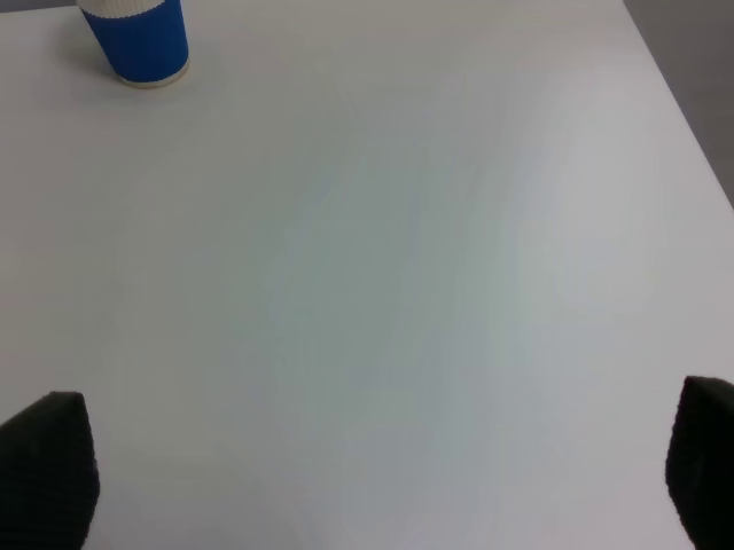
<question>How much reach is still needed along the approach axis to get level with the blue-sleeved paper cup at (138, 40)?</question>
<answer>15.7 inches</answer>
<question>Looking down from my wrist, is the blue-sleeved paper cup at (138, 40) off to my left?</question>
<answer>yes</answer>
